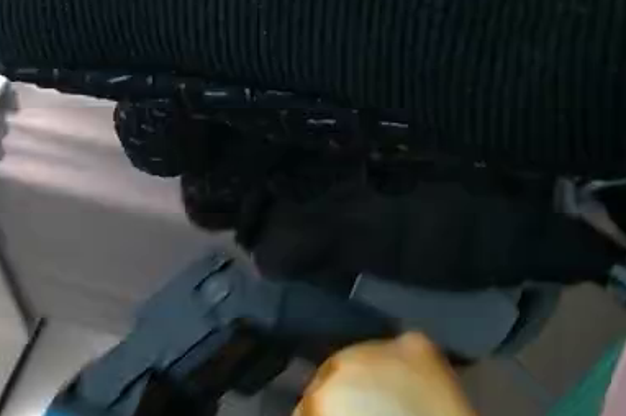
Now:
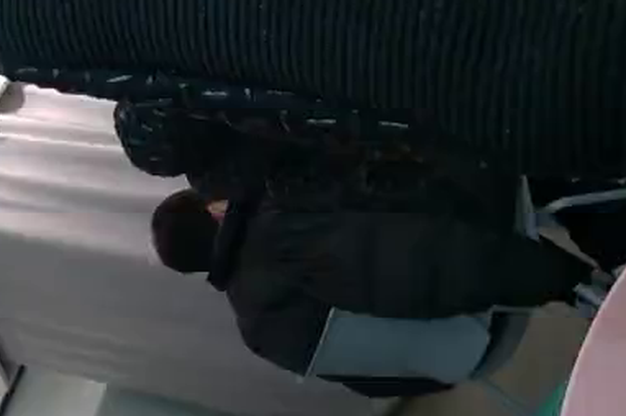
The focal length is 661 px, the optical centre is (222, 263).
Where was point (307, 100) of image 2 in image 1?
on the gripper
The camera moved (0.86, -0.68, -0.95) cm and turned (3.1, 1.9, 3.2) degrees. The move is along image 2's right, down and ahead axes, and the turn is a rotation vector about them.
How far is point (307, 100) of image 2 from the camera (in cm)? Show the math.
In image 1: it moves with the camera, so can't triangulate
Depth by eye: about 6.6 cm
